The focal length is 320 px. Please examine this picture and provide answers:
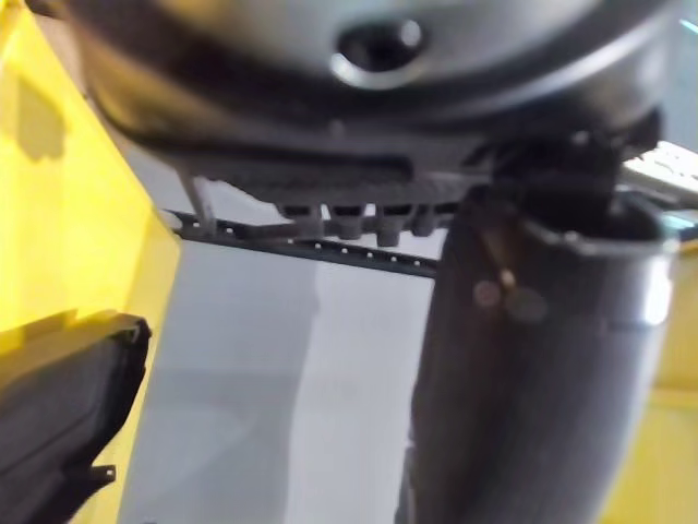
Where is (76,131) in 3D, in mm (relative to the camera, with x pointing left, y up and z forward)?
(222, 119, 251)

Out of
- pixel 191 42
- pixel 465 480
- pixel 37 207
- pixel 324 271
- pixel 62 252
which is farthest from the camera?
pixel 324 271

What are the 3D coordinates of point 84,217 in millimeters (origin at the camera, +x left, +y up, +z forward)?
(242, 58, 283)

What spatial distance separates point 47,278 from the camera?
0.246m

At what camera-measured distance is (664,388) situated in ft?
1.105

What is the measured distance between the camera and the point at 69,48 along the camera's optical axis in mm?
221

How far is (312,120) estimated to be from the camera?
44 millimetres

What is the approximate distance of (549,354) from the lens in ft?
0.157

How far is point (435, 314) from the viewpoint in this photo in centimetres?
6.2

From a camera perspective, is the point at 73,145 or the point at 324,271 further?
the point at 324,271

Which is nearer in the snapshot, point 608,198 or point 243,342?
point 608,198

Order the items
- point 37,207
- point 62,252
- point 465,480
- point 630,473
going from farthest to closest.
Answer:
point 630,473
point 62,252
point 37,207
point 465,480

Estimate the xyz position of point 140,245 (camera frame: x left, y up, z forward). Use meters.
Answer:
(0.287, 0.050, 0.422)

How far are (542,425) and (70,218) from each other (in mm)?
347

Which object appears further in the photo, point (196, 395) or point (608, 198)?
point (196, 395)

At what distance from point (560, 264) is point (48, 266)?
33.0cm

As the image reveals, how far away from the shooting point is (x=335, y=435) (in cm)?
63.6

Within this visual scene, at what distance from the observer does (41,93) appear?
206 mm

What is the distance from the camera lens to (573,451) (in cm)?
5.1

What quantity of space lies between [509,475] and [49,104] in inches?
12.75

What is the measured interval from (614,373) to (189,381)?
655 millimetres

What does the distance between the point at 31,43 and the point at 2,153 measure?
69mm

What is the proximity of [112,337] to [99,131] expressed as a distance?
0.181m
